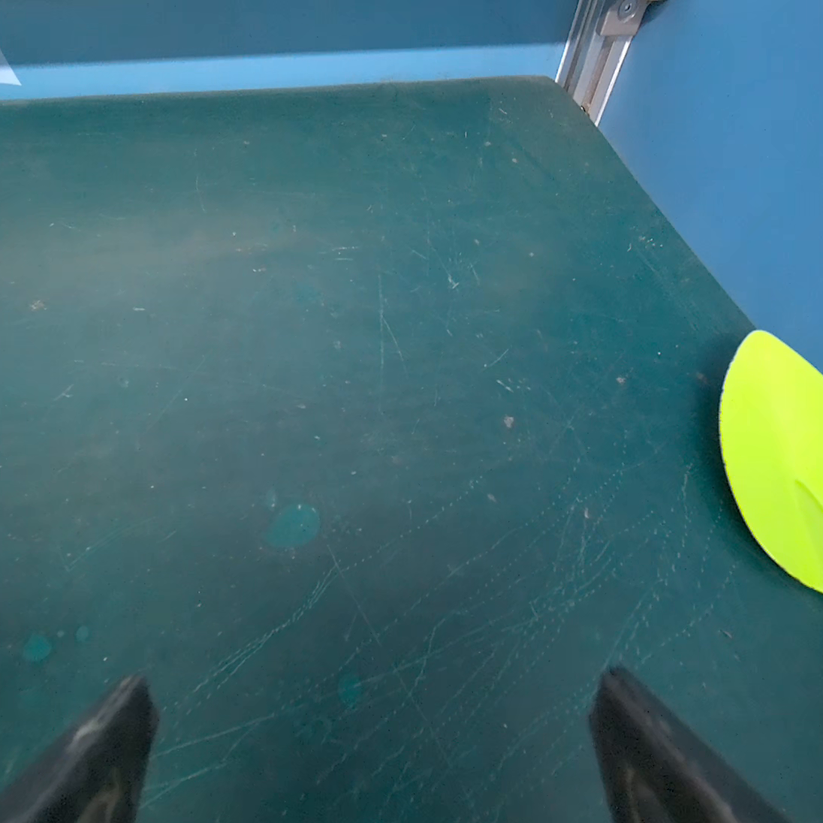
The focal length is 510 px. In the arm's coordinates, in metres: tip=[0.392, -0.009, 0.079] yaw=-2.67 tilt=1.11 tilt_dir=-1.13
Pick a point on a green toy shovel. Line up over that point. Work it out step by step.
Green toy shovel: at (812, 468)
Where the gripper would land: (352, 759)
Gap right in the picture ≈ 0.189 m
Gap up in the picture ≈ 0.098 m
Picture right, in the arm's axes = (cos(yaw), sin(yaw)) = (cos(-2.67), sin(-2.67)) = (-0.891, -0.454)
Picture up, in the arm's axes = (-sin(yaw), cos(yaw)) = (0.454, -0.891)
Move = gap right × picture right + gap up × picture up = 0.189 × (-0.891, -0.454) + 0.098 × (0.454, -0.891) = (-0.124, -0.173) m
Target = tip + move = (0.392, -0.009) + (-0.124, -0.173) = (0.268, -0.182) m
Distance to move = √((-0.124)² + (-0.173)²) = 0.213 m
Already lined up (within 0.02 m)? 0.213 ≥ 0.02, so no
